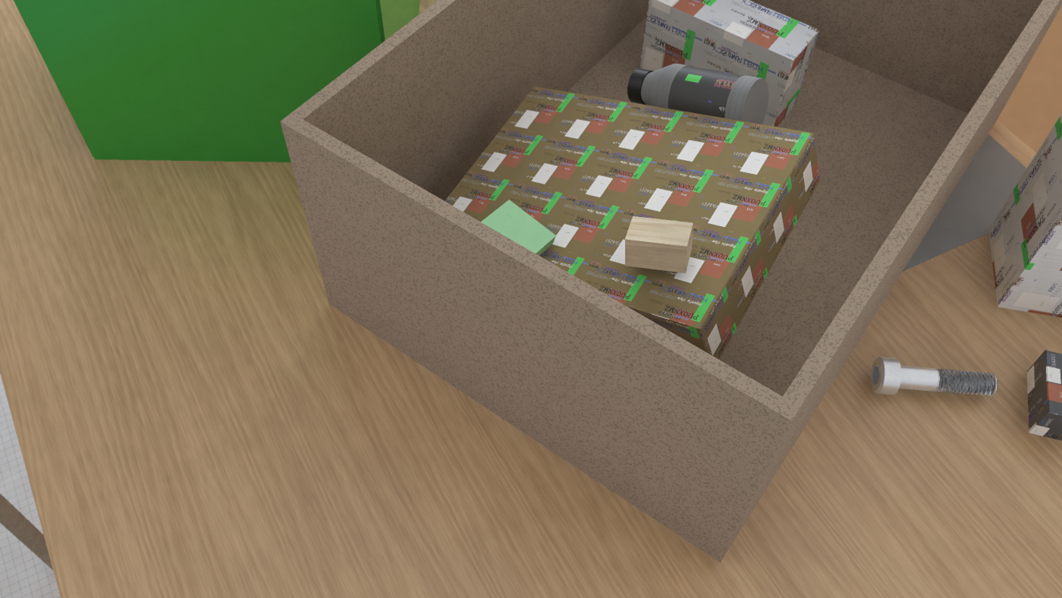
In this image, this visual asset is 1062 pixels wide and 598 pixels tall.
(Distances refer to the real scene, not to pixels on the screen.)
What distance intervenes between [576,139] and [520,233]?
12.8 cm

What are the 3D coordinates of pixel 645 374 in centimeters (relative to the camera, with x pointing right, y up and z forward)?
(7.2, -4.7, 58.5)

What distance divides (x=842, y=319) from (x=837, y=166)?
1.391 ft

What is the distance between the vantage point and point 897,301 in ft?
2.782

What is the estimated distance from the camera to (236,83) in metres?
0.855

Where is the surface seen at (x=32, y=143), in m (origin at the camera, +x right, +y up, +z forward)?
(-0.506, 0.158, 0.947)

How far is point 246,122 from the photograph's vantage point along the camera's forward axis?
2.933 feet

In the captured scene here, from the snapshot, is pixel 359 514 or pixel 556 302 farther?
pixel 359 514

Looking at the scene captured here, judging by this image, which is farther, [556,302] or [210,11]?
[210,11]

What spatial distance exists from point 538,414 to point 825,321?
11.31 inches

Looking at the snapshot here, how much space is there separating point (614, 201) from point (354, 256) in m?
0.209

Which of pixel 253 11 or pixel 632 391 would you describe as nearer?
pixel 632 391

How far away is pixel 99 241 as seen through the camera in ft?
2.863

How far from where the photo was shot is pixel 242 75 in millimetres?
847

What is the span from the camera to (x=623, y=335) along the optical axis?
57.1 cm

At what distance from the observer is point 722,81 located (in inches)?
29.82

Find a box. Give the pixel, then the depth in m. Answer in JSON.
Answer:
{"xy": [732, 45], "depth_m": 0.922}

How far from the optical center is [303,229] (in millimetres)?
886
